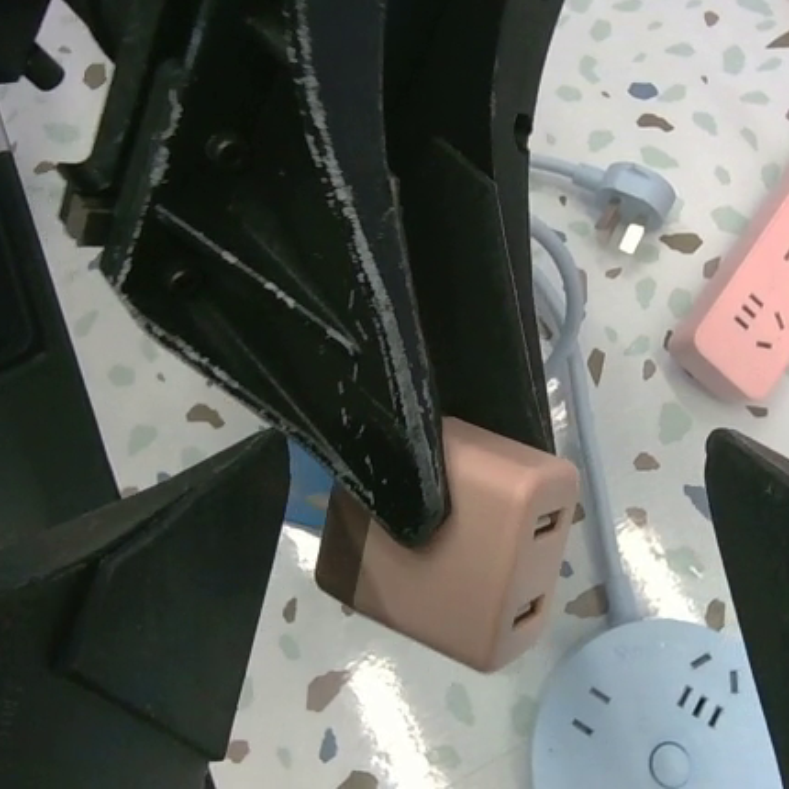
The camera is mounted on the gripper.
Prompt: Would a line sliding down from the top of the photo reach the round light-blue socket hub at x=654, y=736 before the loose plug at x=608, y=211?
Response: No

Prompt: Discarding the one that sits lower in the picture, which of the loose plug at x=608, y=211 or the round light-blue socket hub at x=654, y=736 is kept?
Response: The loose plug

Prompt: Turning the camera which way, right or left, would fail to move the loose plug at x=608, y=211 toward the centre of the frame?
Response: Left

